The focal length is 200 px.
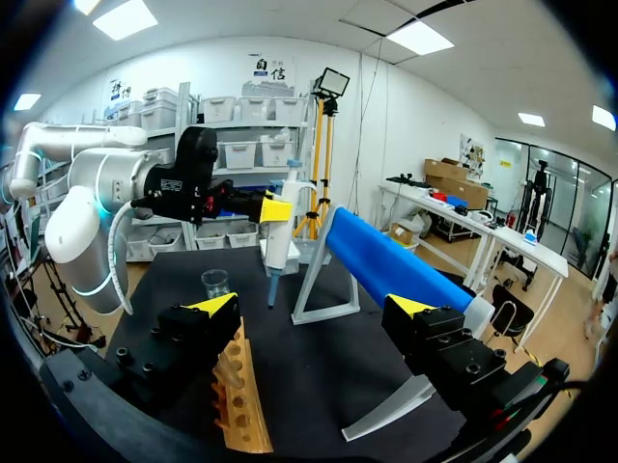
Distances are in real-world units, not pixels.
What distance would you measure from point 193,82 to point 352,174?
7.611 ft

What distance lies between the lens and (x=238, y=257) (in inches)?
26.79

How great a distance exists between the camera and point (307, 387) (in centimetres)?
27.1

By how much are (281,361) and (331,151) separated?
2.189m

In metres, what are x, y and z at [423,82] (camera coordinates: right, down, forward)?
(1.821, -2.363, 2.374)

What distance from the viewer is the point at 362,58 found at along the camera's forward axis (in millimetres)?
2015

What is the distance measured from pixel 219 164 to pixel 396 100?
2524 mm

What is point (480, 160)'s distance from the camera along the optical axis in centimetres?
331.7

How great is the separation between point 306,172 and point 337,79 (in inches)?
35.12

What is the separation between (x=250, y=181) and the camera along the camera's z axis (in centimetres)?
223.3

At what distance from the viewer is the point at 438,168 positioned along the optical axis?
256.5 centimetres

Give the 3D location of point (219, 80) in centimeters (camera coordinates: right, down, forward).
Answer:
(-105.0, -163.1, 168.2)

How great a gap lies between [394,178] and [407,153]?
86.9 centimetres

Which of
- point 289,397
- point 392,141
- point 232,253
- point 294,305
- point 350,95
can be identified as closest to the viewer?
point 289,397

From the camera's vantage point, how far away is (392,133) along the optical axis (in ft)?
8.367

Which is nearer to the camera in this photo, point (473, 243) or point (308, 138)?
point (308, 138)

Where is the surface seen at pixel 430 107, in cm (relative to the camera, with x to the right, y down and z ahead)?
(195.4, -197.0, 256.8)

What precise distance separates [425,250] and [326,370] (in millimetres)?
2566

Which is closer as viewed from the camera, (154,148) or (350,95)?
(154,148)

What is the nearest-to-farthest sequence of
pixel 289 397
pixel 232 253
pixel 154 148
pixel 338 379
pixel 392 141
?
pixel 289 397 → pixel 338 379 → pixel 232 253 → pixel 154 148 → pixel 392 141

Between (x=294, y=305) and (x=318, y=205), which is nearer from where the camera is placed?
(x=294, y=305)

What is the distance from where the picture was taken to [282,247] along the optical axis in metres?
0.269

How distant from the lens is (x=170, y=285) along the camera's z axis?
18.95 inches
